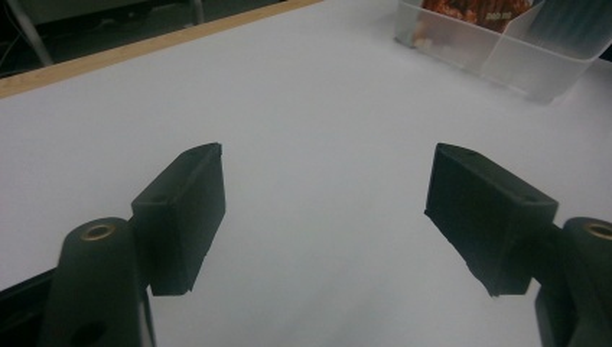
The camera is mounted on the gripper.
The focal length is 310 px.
The spot at 48,83 is more remote from the camera than the spot at 12,213 by 115 millimeters.
The spot at 550,127 is more remote from the camera than the spot at 292,297 by 138 millimeters.
The spot at 322,75 is more remote from the camera than the spot at 468,310 by 169 millimeters.
The camera sees the spot at 114,152 at a depth of 249 millimeters.
The spot at 550,127 and the spot at 12,213 are 465 millimeters apart.
